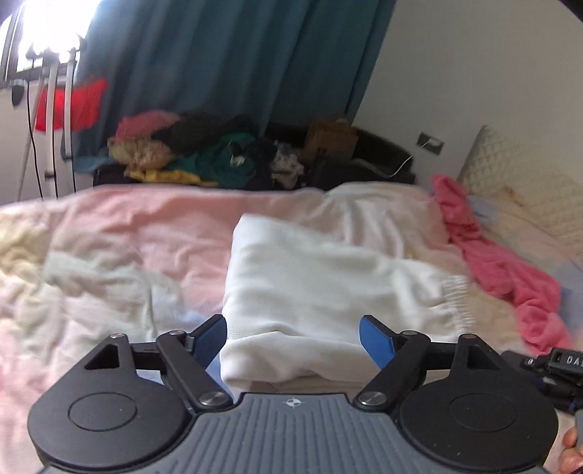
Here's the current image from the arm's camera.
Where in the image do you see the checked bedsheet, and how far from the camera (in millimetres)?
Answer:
This photo doesn't show any checked bedsheet.
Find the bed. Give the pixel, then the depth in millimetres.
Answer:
(120,233), 364 mm
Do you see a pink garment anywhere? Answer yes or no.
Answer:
Yes.
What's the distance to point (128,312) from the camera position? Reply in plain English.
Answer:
It's roughly 296 mm from the lens.
